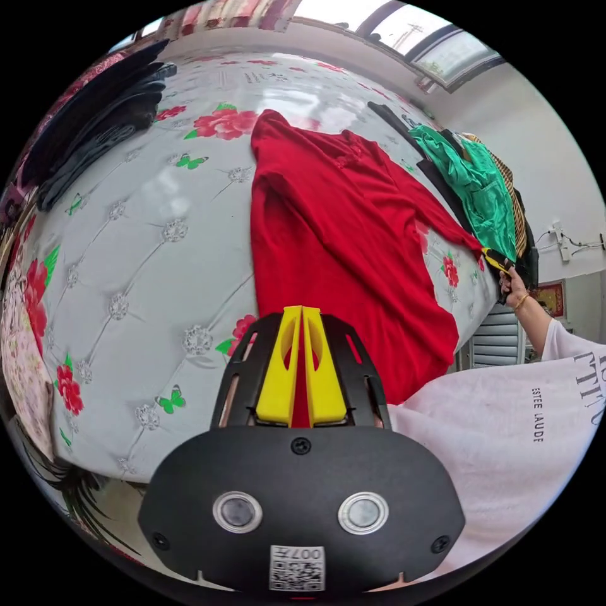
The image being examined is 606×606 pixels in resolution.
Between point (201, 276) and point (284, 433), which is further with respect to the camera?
point (201, 276)

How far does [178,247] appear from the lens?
0.488 ft

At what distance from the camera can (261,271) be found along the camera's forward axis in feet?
0.55

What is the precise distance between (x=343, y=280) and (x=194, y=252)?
0.534ft

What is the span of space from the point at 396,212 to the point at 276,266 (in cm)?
21.6

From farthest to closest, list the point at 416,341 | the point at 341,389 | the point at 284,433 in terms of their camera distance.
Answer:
the point at 416,341, the point at 341,389, the point at 284,433

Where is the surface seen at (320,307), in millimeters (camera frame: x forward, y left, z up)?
(184, -16, 1)

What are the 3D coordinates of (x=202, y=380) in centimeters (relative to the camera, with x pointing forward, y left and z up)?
(14.4, 9.7, -6.9)

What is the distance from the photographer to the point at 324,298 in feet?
0.61

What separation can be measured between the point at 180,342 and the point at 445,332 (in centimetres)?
35.6

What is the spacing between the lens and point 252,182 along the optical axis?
0.590ft

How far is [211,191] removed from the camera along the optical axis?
163mm

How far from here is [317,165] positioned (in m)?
0.20

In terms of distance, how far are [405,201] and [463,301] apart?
0.816ft

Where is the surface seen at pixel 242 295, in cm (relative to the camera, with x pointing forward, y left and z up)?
(16.6, 6.0, 1.2)

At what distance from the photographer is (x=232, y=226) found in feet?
0.55

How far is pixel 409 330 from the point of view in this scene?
216mm

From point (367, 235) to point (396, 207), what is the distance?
0.321 feet

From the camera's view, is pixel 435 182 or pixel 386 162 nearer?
pixel 386 162

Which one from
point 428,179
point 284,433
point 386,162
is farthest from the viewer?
point 428,179

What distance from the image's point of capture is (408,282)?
22.7 centimetres

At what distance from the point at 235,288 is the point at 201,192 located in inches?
4.99
